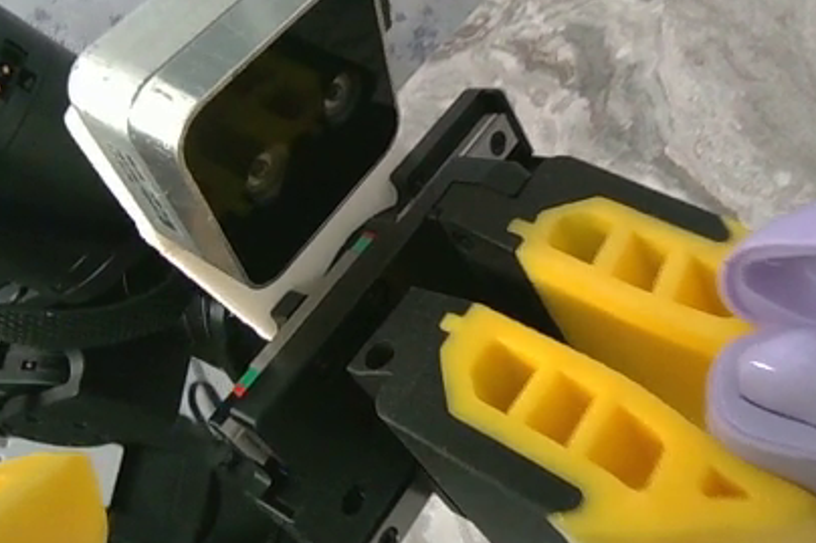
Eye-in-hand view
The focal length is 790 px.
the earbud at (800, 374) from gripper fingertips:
5 cm
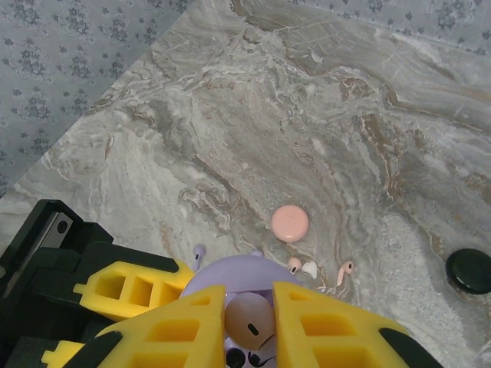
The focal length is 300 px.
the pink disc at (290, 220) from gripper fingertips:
30 cm
